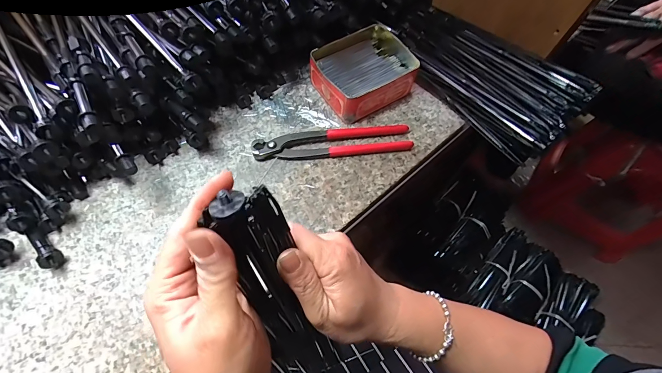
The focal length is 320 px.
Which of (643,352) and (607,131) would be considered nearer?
(607,131)

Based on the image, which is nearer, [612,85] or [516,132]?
[516,132]

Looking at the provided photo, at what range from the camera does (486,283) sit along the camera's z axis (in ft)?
3.134

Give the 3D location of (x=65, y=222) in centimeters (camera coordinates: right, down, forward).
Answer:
(-28.8, 4.0, 34.7)

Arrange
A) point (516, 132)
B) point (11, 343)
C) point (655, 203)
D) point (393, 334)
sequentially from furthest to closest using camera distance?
1. point (655, 203)
2. point (516, 132)
3. point (11, 343)
4. point (393, 334)

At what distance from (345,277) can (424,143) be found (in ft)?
0.844

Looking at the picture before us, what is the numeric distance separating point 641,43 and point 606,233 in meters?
0.911

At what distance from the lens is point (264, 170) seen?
386 mm

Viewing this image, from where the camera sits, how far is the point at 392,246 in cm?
104.3

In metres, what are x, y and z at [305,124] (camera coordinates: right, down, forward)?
(-0.034, -0.081, 0.419)

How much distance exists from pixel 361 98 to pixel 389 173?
100 millimetres

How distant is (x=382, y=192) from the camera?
0.379 meters

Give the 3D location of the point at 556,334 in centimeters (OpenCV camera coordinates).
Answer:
(64.5, 42.5, 91.4)

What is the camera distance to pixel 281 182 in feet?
1.245

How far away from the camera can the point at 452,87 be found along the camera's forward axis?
0.449 m

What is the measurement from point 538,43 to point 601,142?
731mm

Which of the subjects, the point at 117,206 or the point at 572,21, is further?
the point at 572,21

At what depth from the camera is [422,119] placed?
1.414ft

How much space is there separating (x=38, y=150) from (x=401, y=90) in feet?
1.331

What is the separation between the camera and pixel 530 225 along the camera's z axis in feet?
4.351

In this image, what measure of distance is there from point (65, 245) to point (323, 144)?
302 mm

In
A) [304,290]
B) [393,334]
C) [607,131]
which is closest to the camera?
[304,290]

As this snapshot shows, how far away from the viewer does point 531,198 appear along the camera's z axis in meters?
1.243
